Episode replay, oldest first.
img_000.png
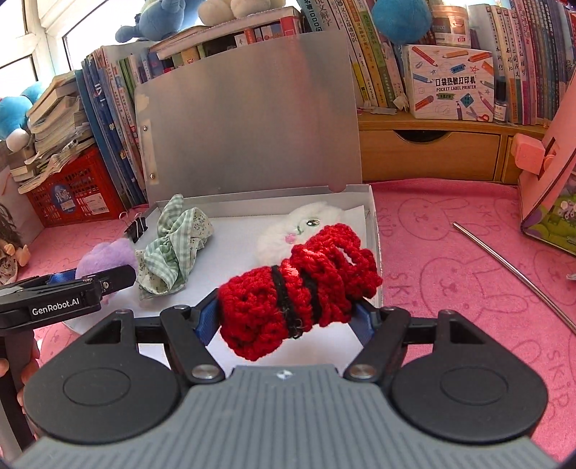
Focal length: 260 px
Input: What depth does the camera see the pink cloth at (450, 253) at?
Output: Around 225 mm
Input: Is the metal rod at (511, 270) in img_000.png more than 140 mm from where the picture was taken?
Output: Yep
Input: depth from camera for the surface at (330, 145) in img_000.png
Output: Around 289 mm
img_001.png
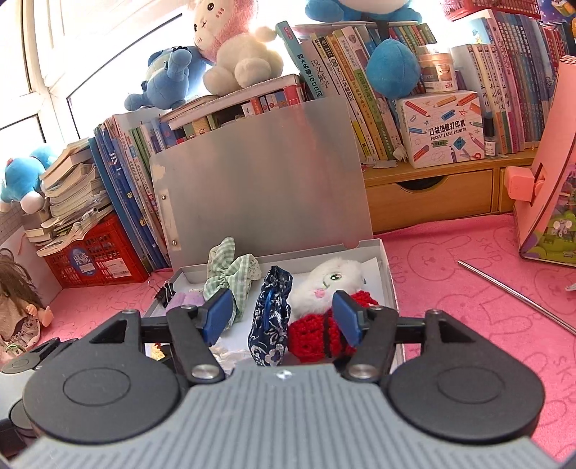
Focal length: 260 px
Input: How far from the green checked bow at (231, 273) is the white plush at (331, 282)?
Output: Around 124 mm
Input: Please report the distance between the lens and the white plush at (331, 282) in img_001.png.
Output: Around 259 mm
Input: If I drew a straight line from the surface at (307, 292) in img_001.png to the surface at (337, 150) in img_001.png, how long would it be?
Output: Around 171 mm
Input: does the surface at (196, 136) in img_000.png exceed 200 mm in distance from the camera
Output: Yep
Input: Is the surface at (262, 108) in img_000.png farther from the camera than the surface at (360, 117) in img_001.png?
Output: Nope
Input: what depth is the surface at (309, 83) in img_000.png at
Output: Around 270 mm
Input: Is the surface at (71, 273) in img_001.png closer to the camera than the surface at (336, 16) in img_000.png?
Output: Nope
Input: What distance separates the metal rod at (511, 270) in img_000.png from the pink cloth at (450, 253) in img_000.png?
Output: Around 70 mm
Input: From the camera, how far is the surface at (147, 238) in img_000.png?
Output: Around 327 mm
